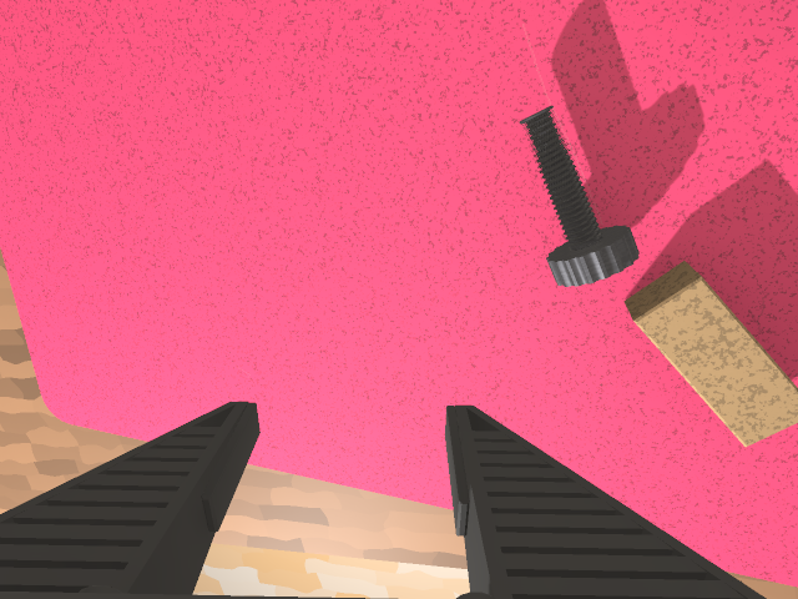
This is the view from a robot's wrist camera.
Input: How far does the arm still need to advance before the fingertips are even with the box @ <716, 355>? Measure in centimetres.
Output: ~6.2cm.
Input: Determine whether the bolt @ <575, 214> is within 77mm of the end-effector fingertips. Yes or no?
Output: No.
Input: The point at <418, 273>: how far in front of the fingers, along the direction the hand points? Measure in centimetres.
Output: ~11.0cm.
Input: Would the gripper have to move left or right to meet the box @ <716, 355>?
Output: Right.
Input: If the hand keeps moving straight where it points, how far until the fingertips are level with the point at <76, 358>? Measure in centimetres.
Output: ~15.6cm.
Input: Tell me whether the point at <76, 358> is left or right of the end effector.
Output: Left.
